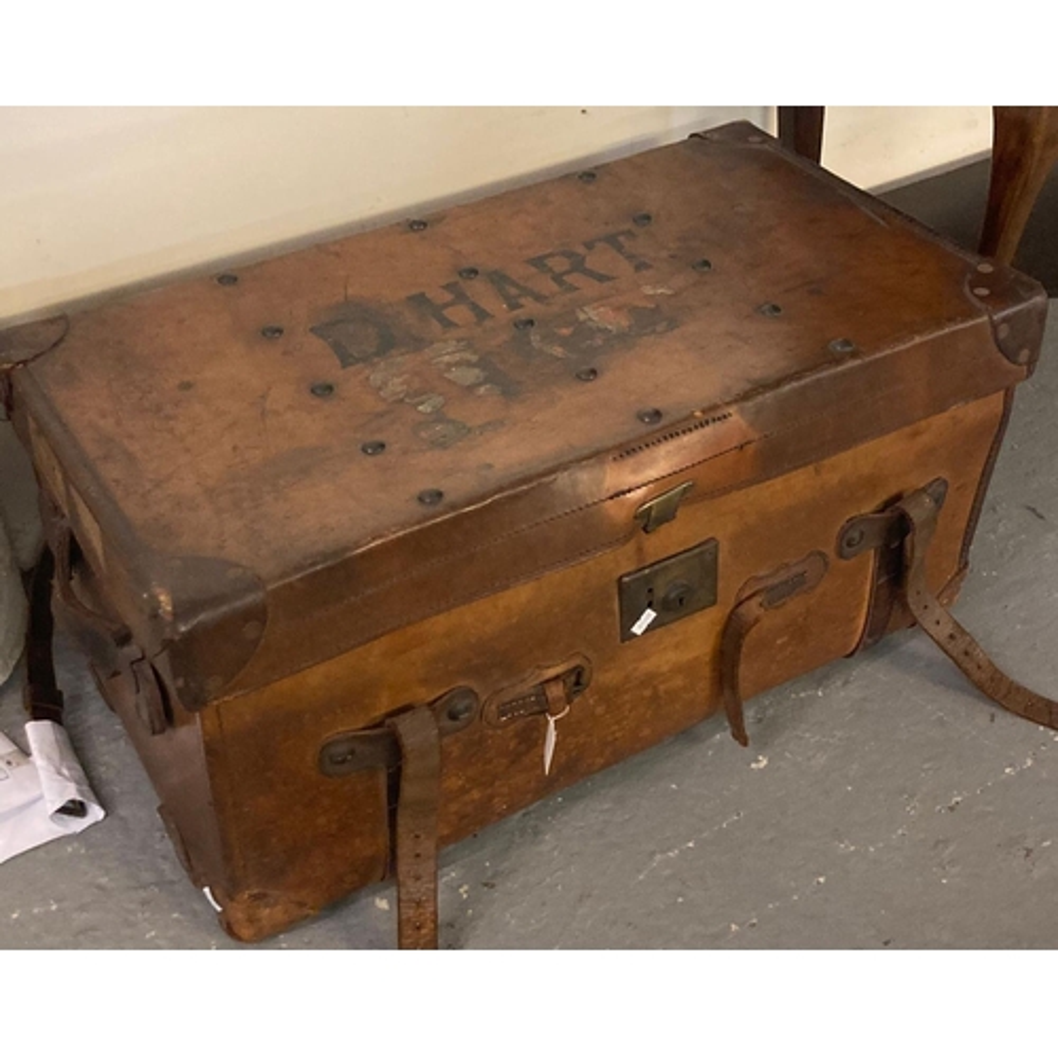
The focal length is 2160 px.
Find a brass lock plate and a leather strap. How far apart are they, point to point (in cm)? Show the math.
Brass lock plate: at (667, 591), depth ≈ 168.9 cm
Leather strap: at (417, 826), depth ≈ 164.3 cm
Gap in the image plane ≈ 26.2 cm
Depth gap = 168.9 - 164.3 = 4.6 cm
Total distance = √(gap in the image plane² + depth gap²) = √(26.2² + 4.6²) = 26.6 cm
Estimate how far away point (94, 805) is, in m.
1.803
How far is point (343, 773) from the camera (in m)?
1.610
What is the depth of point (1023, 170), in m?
1.960
